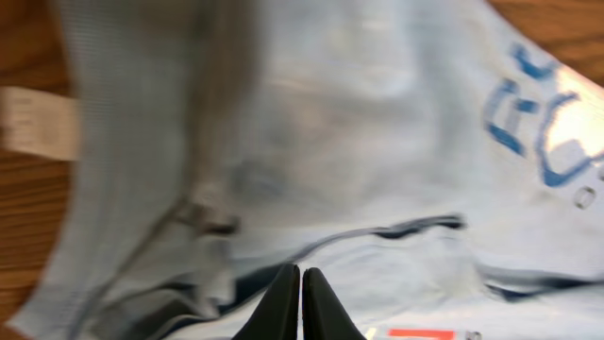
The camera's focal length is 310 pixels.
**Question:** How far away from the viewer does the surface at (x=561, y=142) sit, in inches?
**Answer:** 6.2 inches

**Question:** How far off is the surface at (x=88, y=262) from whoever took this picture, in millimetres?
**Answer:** 145 millimetres

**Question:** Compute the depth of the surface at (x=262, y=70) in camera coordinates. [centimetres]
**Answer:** 11.5 centimetres

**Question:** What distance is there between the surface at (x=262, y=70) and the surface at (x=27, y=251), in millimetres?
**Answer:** 140 millimetres

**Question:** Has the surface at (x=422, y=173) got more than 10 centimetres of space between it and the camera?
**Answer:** yes

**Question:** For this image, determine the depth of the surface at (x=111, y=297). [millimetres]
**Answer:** 152 millimetres

